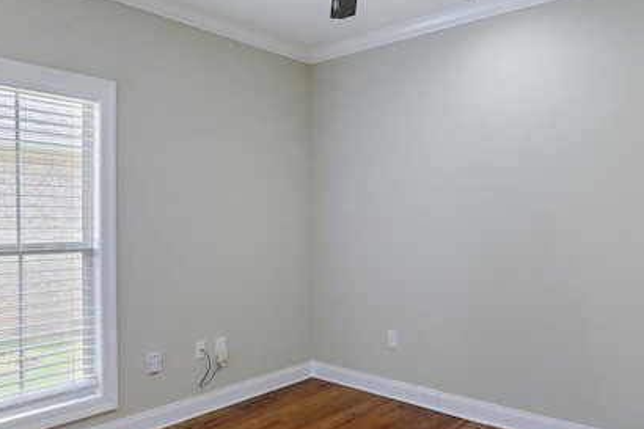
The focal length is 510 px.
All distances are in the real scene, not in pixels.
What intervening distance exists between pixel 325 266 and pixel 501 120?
1789 millimetres

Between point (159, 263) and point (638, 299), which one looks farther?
point (159, 263)

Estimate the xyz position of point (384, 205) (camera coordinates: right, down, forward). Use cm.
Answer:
(46, -7, 369)

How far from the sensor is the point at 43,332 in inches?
110

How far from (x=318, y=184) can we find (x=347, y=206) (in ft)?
1.21

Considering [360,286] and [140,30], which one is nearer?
[140,30]

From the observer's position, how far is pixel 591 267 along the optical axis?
8.85 feet

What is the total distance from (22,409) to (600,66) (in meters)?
3.51

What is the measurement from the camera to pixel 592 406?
8.80ft

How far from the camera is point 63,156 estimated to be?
2.89 m

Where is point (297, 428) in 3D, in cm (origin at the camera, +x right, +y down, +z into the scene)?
(-14, 132, 316)

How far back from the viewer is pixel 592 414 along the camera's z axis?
2682 mm

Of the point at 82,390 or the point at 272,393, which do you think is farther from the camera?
the point at 272,393

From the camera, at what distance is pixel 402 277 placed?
358cm

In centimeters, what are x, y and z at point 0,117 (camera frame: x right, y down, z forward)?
(-156, -47, 266)

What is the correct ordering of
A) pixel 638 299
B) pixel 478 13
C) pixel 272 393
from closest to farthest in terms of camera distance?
pixel 638 299 → pixel 478 13 → pixel 272 393

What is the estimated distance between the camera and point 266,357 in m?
3.84

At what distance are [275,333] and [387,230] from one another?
1.17 meters

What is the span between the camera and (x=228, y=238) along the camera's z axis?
3627mm

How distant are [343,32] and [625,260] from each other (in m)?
2.41

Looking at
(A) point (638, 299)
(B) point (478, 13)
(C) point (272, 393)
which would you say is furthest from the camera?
(C) point (272, 393)

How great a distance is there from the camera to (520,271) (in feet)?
9.76

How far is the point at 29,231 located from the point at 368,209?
83.2 inches
